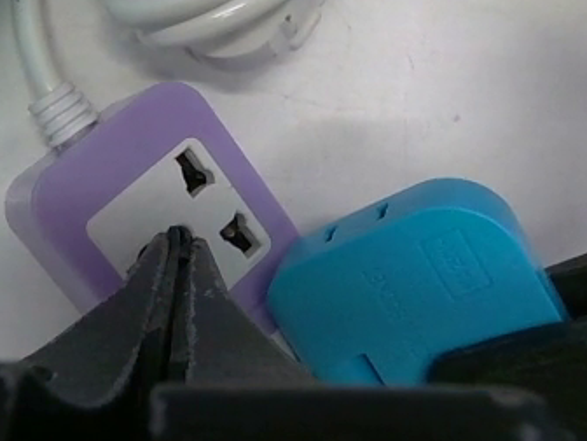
**Should the blue plug be moved right or left so that it lands in the horizontal middle of the photo?
Options: right | left**
left

**To put the purple power strip where the blue plug is, should it go right or left in the photo?
Options: right | left**
right

**Which way does the blue plug have to go in the picture to reach the purple power strip? Up or down?
Options: down | up**
up

**Does the blue plug span more than 2 centimetres in width?
Options: No | Yes**
Yes

